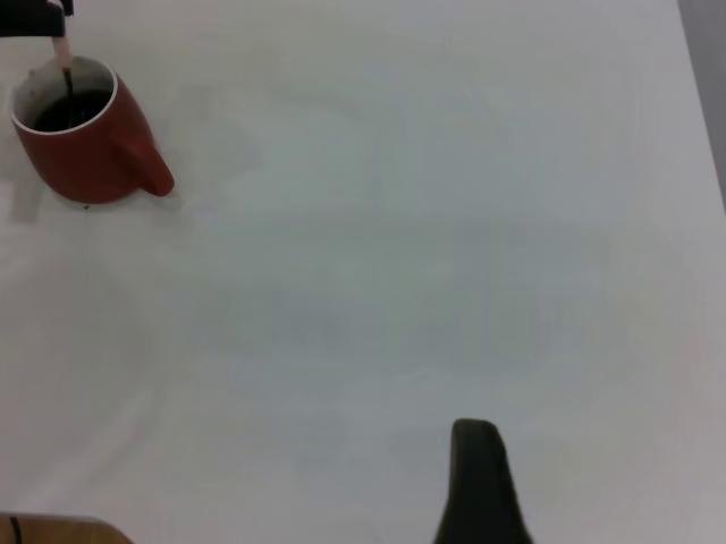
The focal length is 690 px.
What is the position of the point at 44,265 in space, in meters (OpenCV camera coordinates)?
(-0.246, -0.010, 0.549)

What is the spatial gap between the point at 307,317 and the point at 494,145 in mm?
229

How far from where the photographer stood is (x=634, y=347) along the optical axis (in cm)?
51.4

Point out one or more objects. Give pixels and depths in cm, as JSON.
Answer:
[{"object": "cup", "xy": [79, 152], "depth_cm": 52.7}]

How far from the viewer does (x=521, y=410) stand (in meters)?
0.491

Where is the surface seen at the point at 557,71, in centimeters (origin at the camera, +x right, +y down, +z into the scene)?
(18.7, -19.2, 64.8)

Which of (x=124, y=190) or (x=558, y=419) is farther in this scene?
(x=124, y=190)

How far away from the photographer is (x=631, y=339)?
20.35 inches

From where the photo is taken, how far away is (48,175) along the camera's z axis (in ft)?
1.821

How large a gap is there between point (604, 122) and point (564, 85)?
53 mm

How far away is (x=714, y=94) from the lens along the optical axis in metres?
0.660

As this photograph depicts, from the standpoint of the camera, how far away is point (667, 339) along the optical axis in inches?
20.38

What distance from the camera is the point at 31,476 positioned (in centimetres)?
46.9

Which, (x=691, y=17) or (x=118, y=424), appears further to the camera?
(x=691, y=17)

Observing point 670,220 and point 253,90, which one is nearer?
point 670,220

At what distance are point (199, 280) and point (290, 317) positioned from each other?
0.080 m

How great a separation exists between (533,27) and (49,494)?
580 mm

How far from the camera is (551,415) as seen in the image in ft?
1.604
